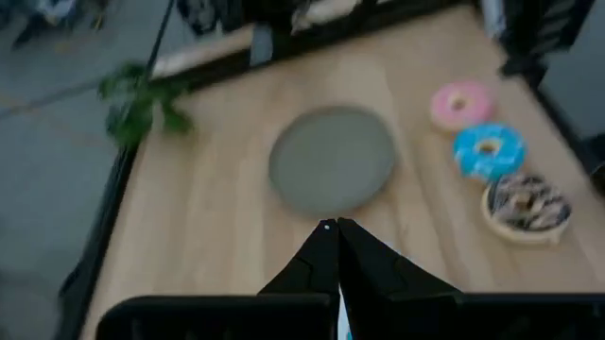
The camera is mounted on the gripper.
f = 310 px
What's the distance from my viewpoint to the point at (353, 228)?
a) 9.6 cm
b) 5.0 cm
a
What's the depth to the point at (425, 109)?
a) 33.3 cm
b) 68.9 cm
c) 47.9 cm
c
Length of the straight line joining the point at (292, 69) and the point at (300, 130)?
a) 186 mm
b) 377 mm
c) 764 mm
a
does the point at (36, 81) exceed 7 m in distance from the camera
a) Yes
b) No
b
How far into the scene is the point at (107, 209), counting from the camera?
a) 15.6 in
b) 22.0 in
b
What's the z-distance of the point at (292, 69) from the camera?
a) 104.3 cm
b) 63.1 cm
b
